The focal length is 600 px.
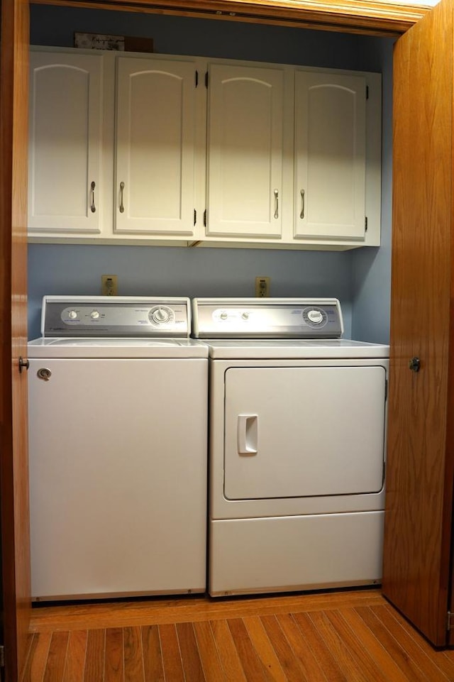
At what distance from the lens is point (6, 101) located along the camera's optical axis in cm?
156

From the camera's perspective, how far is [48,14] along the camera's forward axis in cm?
266

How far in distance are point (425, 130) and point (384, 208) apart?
0.71m

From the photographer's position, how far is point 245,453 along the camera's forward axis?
2254mm

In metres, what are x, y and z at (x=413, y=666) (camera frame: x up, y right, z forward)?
(-1.01, 0.58, 1.86)

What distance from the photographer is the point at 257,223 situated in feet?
8.58

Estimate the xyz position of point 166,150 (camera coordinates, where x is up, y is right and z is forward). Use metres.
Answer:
(0.80, -0.25, 2.51)

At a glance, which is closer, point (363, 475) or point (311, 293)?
point (363, 475)

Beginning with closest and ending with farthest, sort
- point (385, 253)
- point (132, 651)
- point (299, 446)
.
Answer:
point (132, 651)
point (299, 446)
point (385, 253)

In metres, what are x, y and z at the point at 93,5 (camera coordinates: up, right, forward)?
(1.10, -0.44, 1.96)

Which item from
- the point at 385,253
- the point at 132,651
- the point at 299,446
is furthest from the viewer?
the point at 385,253

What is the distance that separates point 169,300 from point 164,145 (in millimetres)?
679

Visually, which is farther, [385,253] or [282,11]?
[385,253]

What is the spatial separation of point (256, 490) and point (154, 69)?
1.75 meters

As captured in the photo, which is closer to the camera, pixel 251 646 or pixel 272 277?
pixel 251 646

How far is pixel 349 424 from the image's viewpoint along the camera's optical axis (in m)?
2.35

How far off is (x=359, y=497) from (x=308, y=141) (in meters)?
1.53

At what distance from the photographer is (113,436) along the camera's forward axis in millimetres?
2195

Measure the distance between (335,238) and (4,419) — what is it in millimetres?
1684

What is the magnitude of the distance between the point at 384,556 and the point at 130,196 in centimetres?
178

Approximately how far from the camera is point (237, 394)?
225 cm

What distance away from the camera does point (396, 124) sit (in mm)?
2211

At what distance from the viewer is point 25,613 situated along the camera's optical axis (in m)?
1.90
